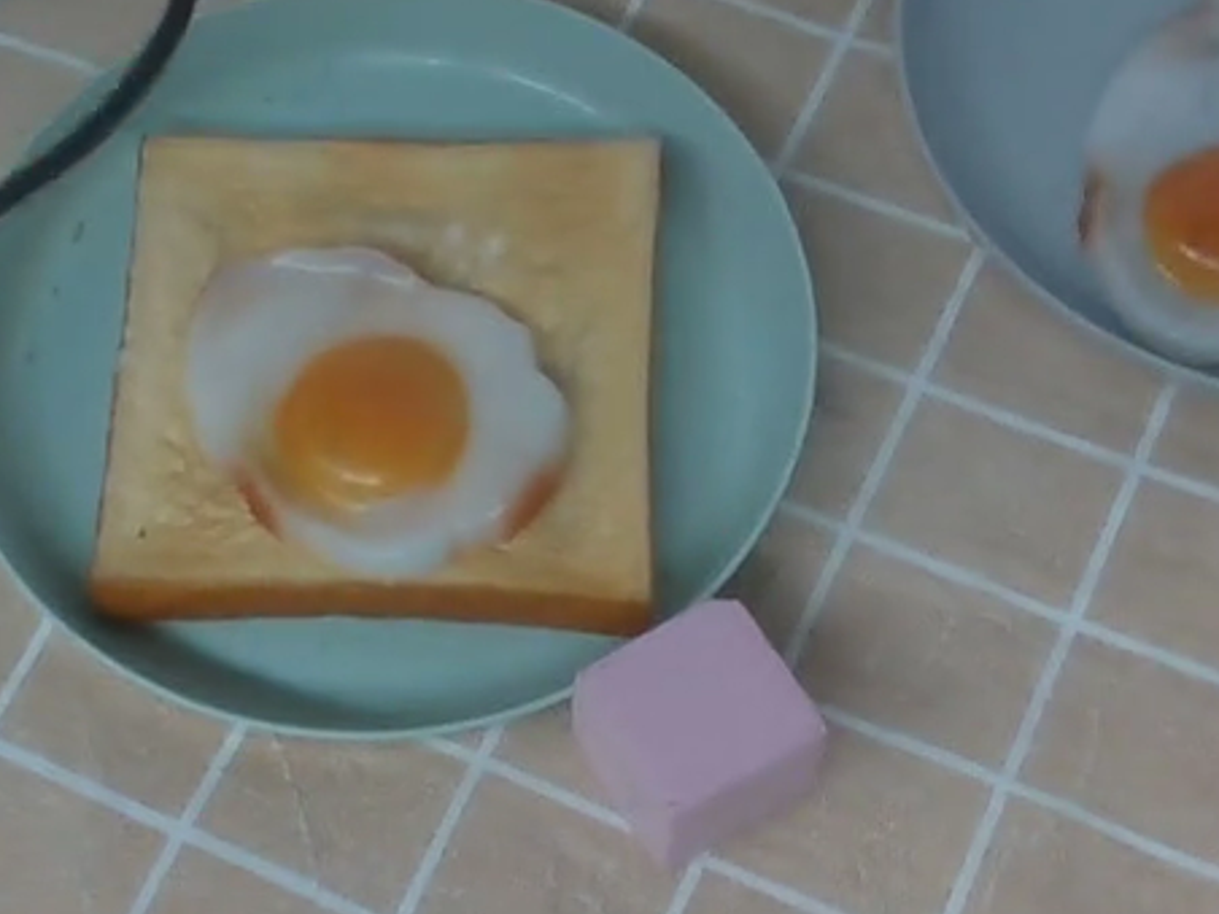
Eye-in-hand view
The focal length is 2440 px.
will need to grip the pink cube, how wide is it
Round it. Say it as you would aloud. Four centimetres.
